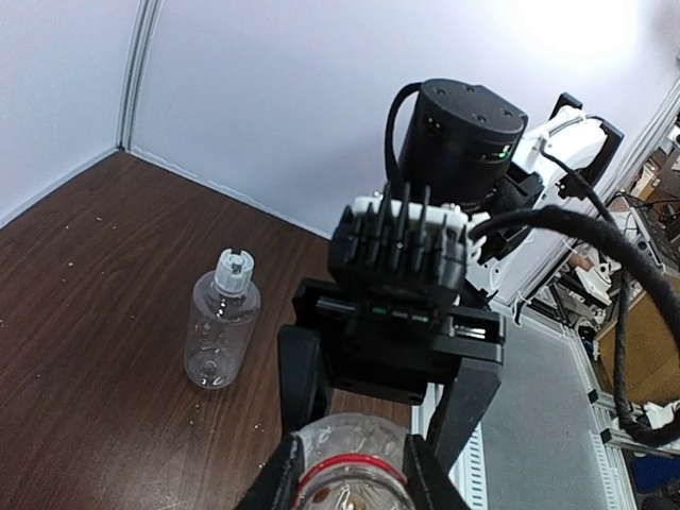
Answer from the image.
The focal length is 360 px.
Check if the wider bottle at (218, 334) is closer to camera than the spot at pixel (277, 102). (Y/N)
Y
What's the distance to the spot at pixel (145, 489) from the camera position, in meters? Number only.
0.268
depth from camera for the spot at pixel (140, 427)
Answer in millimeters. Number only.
312
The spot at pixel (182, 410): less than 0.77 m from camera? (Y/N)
Y
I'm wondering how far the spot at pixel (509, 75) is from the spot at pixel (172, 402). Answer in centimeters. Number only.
72.0
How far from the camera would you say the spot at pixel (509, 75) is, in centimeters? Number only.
53.8
